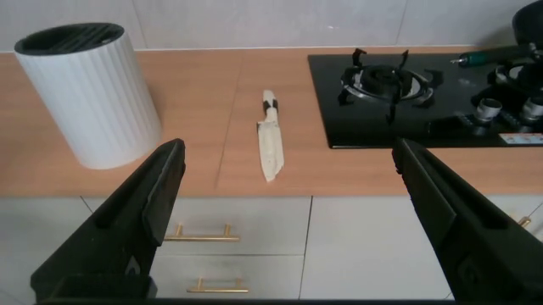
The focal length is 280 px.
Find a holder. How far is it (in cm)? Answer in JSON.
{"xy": [92, 93], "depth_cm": 38.3}
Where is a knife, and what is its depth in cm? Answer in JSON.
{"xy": [271, 146], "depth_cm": 48.7}
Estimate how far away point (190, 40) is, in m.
0.866
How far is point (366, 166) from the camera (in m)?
0.465
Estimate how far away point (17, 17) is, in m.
0.837
